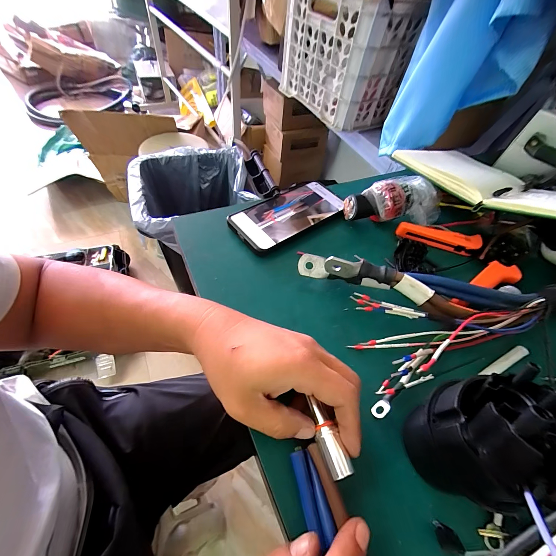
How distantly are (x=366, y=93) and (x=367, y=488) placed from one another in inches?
32.26

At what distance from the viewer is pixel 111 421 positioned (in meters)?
0.391

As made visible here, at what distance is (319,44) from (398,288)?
2.504ft

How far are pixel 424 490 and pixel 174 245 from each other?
2.370ft

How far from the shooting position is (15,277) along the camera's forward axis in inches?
9.22

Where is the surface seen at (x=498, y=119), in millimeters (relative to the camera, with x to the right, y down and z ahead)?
(602, -433, 733)

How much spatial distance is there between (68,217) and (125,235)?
286 mm

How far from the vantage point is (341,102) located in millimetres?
699

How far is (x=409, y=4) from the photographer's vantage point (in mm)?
564

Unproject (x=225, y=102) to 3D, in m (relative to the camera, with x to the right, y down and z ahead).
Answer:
(-0.304, -1.019, 1.560)

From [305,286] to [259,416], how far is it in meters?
0.156

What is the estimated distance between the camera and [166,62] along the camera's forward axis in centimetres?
218.5

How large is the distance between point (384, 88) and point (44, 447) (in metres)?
0.970

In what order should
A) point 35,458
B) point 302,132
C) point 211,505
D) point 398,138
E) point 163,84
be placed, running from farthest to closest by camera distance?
point 163,84
point 302,132
point 211,505
point 398,138
point 35,458

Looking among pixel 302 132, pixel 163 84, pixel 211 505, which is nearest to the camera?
pixel 211 505

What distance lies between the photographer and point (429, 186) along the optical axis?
366 mm

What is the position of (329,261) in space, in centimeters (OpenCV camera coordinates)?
(5.3, -1.7, 27.6)

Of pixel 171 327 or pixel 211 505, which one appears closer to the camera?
pixel 171 327

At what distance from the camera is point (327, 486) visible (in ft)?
0.606

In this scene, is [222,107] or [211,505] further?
[222,107]

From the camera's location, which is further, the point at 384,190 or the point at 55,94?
the point at 55,94

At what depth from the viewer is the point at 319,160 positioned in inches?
58.37

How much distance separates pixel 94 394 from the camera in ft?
1.283
